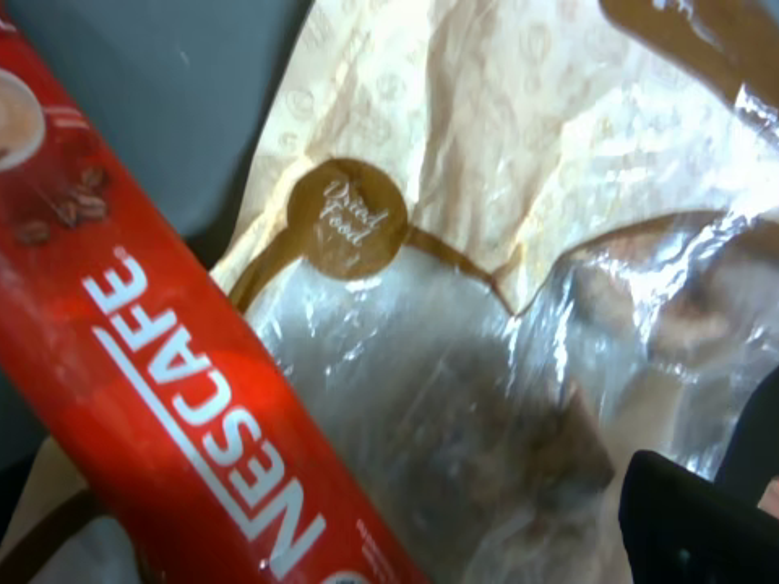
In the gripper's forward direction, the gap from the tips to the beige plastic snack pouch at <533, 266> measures 3.6 centimetres.
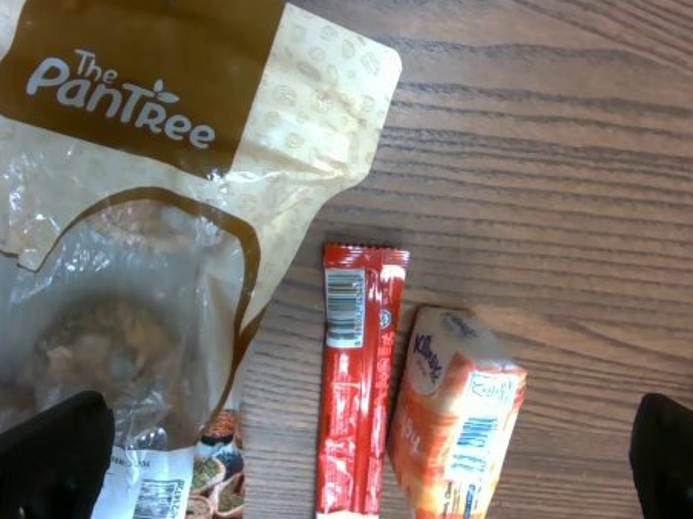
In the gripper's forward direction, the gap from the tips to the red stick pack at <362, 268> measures 10.1 centimetres.
